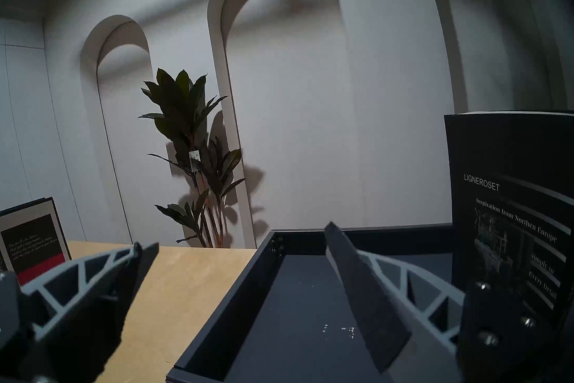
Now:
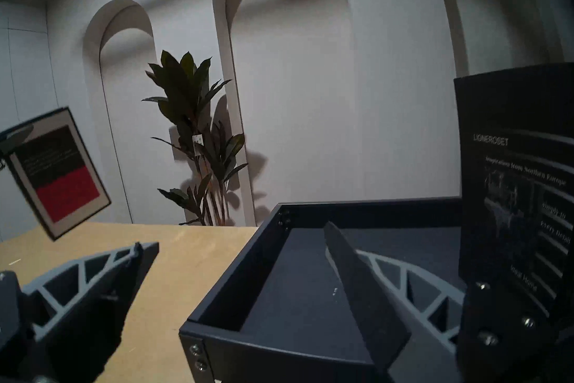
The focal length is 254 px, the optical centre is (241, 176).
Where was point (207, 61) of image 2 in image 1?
[203, 78]
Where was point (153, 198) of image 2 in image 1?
[151, 214]
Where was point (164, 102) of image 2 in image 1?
[160, 119]
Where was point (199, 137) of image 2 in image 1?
[196, 153]
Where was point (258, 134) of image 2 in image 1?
[254, 149]
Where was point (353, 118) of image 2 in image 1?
[349, 131]
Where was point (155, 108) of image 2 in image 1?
[152, 125]
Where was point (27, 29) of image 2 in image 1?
[24, 45]
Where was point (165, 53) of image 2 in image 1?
[160, 71]
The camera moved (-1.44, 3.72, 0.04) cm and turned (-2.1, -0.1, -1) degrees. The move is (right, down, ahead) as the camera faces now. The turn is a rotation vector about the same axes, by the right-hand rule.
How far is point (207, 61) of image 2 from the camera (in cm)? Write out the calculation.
Match in image 1: (203, 78)
Lens distortion: small
Without the rotation = (203, 78) rotated by (2.1, 0.1, 1) degrees = (205, 67)
Disparity in y = 67 − 61 = 6 px, too small to triangulate
Depth by eye ≈ 137.2 cm
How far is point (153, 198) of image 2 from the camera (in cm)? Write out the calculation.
Match in image 1: (151, 214)
Lens distortion: small
Without the rotation = (151, 214) rotated by (2.1, 0.1, 1) degrees = (151, 203)
Disparity in y = 203 − 198 = 5 px, too small to triangulate
Depth by eye ≈ 226.3 cm
